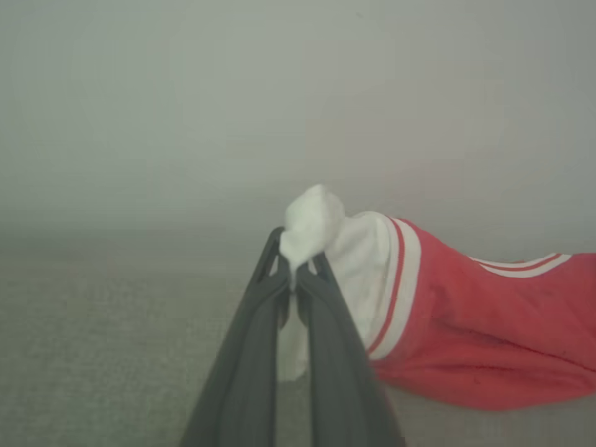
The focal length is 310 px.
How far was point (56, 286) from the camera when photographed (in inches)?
7.64

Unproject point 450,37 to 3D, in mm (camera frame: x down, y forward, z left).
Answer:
(-148, 229, -121)

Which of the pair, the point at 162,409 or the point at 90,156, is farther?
the point at 90,156

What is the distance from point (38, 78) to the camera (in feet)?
0.81

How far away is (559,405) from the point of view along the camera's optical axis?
18.6 cm

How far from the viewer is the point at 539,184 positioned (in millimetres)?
317

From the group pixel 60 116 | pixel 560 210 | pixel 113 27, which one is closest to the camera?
pixel 113 27

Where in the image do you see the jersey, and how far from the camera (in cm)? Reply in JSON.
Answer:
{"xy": [528, 323], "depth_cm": 17.8}

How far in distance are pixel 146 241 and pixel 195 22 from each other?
0.811 feet

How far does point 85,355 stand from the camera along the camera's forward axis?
162 millimetres

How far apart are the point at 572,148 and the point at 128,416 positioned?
0.42 meters

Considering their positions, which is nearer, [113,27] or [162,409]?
[162,409]

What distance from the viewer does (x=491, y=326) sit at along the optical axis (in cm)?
17.3

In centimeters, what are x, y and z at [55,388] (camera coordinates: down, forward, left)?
(8.1, 14.6, 11.9)

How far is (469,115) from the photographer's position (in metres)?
0.27

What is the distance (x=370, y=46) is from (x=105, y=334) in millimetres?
272

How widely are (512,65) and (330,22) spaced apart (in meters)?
0.16

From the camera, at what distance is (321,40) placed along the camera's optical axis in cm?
23.1
